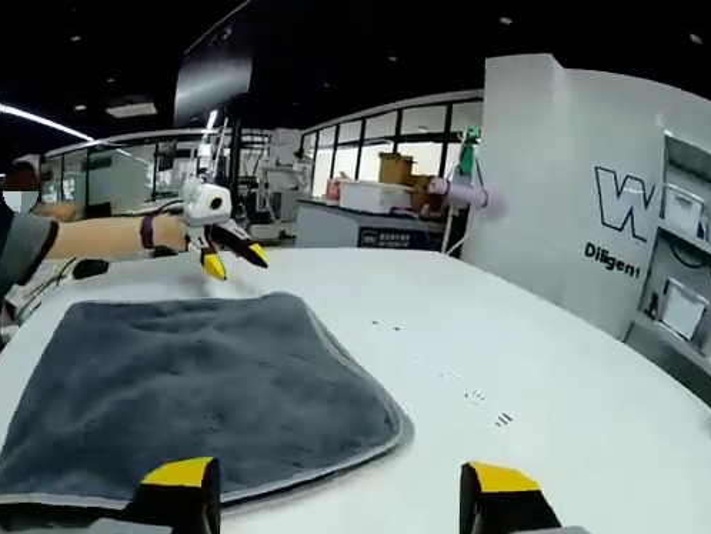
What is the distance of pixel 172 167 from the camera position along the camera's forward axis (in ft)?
9.046

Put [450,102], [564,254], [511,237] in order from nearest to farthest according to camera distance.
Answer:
[564,254] < [511,237] < [450,102]

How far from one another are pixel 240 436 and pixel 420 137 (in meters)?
4.477

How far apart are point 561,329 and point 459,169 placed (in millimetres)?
1996

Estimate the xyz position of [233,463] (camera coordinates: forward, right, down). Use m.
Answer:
(0.154, -0.081, 0.126)

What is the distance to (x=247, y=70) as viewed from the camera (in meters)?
0.613

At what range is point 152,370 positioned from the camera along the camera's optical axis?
0.728 ft

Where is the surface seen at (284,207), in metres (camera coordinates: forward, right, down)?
(4.720, -1.123, -0.984)

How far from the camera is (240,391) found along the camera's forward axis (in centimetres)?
22.2

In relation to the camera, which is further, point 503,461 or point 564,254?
point 564,254

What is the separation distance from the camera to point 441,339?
1.371 feet

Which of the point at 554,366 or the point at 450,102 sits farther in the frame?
the point at 450,102

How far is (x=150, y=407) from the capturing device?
17.9 cm

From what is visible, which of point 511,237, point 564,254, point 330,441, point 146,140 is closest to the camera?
point 330,441

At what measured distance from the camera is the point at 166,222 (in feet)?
1.599

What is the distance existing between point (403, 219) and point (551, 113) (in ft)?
5.518

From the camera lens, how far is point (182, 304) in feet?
1.212

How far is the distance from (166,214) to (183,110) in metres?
0.674

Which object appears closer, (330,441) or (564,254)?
(330,441)

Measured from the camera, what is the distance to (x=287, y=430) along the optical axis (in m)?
0.192

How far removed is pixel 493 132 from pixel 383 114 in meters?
2.761

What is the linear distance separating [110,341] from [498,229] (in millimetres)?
2724

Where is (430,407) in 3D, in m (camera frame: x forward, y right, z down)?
(0.266, 0.076, 0.136)
